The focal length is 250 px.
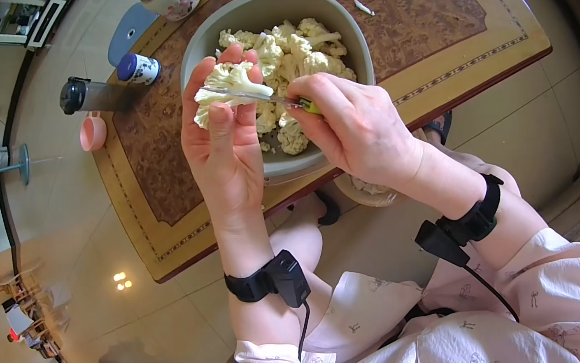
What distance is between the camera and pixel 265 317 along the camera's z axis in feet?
0.898

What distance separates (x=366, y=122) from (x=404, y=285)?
1.148 ft

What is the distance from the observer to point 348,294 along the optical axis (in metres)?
0.393

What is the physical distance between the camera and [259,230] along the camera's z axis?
264mm

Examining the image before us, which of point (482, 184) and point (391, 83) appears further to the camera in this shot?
point (391, 83)

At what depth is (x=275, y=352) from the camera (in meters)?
0.275

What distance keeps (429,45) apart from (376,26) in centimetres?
9.2

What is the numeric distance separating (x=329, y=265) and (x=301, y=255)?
1.391ft

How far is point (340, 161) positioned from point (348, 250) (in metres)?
0.625

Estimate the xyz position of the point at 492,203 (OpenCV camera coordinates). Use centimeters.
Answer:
(20.2, 1.8, 19.3)

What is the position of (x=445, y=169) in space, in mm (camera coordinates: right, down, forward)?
(146, -14, 207)

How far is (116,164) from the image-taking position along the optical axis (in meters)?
0.527

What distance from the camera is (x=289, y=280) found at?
0.801 feet

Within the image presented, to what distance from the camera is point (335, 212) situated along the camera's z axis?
30.47 inches

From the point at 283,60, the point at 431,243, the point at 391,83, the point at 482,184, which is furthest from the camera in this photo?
the point at 391,83

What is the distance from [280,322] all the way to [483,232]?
26.0cm

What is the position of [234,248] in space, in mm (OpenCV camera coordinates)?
(-59, 68, 252)

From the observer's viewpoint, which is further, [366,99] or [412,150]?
[412,150]

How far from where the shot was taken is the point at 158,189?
49.5 centimetres

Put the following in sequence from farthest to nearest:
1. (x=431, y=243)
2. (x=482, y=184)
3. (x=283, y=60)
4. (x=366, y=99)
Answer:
(x=283, y=60), (x=431, y=243), (x=482, y=184), (x=366, y=99)

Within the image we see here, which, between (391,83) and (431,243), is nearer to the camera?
(431,243)

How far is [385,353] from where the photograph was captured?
248 mm

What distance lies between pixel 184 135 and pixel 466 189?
10.52 inches
